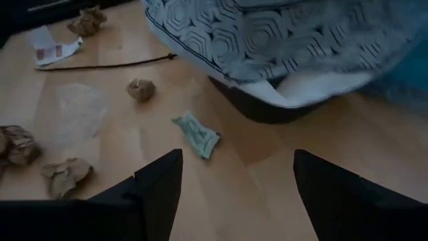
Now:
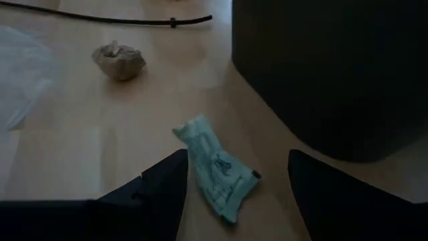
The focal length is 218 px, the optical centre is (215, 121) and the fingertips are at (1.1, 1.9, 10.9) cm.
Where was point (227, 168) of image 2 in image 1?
[204, 134]
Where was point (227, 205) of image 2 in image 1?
[204, 151]
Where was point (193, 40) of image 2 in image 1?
[184, 65]
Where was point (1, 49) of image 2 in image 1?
[76, 97]
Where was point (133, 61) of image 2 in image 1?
[148, 88]
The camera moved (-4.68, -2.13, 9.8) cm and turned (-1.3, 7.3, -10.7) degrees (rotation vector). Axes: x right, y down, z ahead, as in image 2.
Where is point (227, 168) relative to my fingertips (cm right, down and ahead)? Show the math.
Same point in image 1: (204, 134)
Lens distortion: small
With the camera's turn undone = (204, 134) rotated by (1.3, -7.3, 10.7) degrees = (174, 124)
Disparity in x = 174 - 227 = -53 px
Pixels from centre = 174 - 215 = -41 px
Depth = (focal length × move right - pixels from centre × move ahead) / disparity = (218 × (-4.68) - (-41) × 9.8) / (-53) = (-1020.24 - (-401.8)) / (-53) = -618.44 / (-53) = 11.7 cm
Right of the camera = (x - centre x) × depth / focal length = (227 - 215) × 11.7 / 218 = 0.6 cm
Down from the camera = (y - centre y) × depth / focal length = (168 - 121) × 11.7 / 218 = 2.5 cm
From the fingertips = (right, down, depth) - fingertips = (0.6, 2.5, 11.7) - (1.1, 1.9, 10.9) = (-0.5, 0.6, 0.8) cm
Would closing now pinch that exact spot? yes
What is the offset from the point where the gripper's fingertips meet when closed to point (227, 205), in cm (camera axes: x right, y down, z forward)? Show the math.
Same point in image 1: (204, 151)
Lens distortion: small
With the camera's turn undone = (204, 151) rotated by (1.3, -7.3, 10.7) degrees = (171, 141)
Disparity in y = 141 - 205 = -64 px
Pixels from centre = 141 - 121 = 20 px
Depth = (focal length × move down - pixels from centre × move ahead) / disparity = (218 × (-2.13) - 20 × 9.8) / (-64) = (-464.34 - 196) / (-64) = -660.34 / (-64) = 10.3 cm
Right of the camera = (x - centre x) × depth / focal length = (227 - 215) × 10.3 / 218 = 0.6 cm
Down from the camera = (y - centre y) × depth / focal length = (205 - 121) × 10.3 / 218 = 4.0 cm
From the fingertips = (right, down, depth) - fingertips = (0.6, 4.0, 10.3) - (1.1, 1.9, 10.9) = (-0.5, 2.1, -0.6) cm
Would closing now pinch that exact spot? maybe
